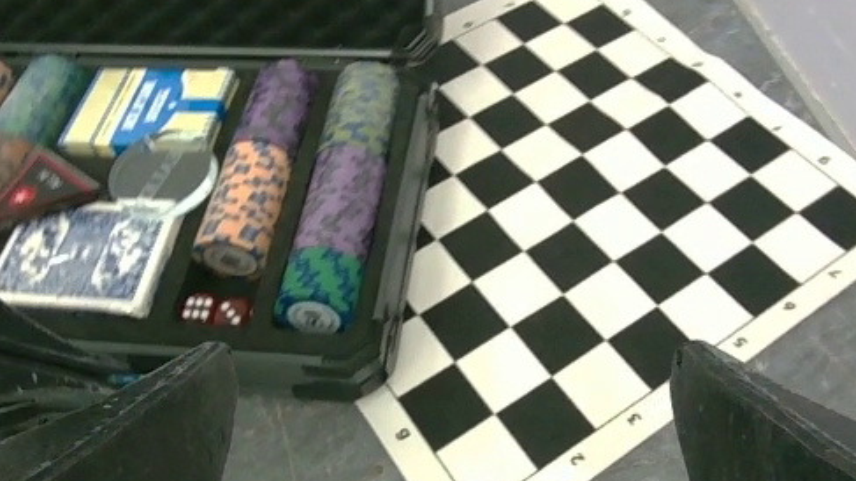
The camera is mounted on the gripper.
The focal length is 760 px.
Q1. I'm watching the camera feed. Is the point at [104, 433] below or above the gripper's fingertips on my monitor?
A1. below

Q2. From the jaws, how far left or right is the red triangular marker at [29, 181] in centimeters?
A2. 23.9 centimeters to the left

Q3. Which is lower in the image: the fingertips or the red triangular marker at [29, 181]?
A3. the fingertips

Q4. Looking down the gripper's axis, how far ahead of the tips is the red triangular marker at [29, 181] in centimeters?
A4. about 22.3 centimeters

